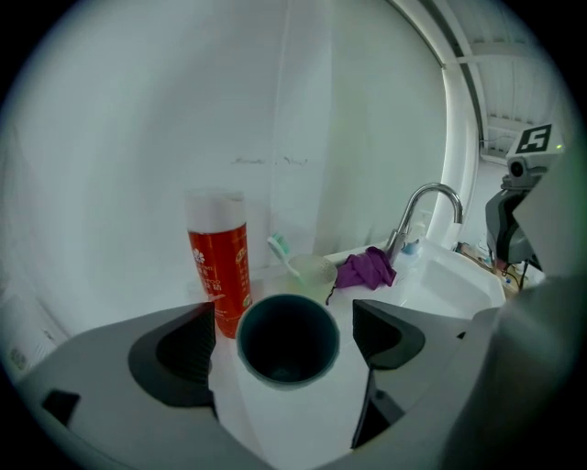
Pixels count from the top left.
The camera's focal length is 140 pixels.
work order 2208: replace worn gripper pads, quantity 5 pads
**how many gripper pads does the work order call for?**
the work order calls for 5 pads.

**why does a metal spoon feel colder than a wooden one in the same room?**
metal conducts heat away from your hand faster than wood does.

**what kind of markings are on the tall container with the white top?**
it has small pale and gold-looking designs printed on a red background.

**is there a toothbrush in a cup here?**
yes, there is

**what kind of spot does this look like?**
a white sink counter

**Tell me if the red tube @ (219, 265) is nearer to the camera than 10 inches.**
yes

